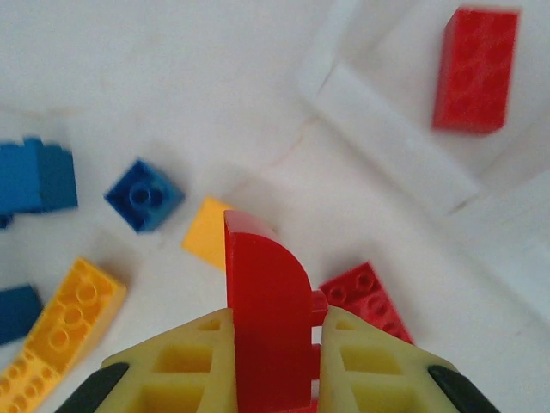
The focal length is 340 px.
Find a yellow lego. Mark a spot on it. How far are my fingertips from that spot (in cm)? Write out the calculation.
Where the fingertips would meet: pixel (278, 327), depth ~ 9.4 cm
Yellow lego: pixel (71, 324), depth ~ 19.7 cm
Ahead = object depth - fingertip depth = 19.7 - 9.4 = 10.3 cm
Right of the fingertips ~ -12.0 cm
Down from the fingertips ~ 3.6 cm
Straight-line distance = sqrt(ahead**2 + right**2 + down**2) = sqrt(10.3**2 + (-12.0)**2 + 3.6**2) = 16.2 cm
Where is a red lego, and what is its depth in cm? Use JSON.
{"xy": [479, 33], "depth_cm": 17.5}
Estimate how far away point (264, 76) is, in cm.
21.3
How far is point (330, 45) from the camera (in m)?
0.158
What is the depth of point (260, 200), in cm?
20.9
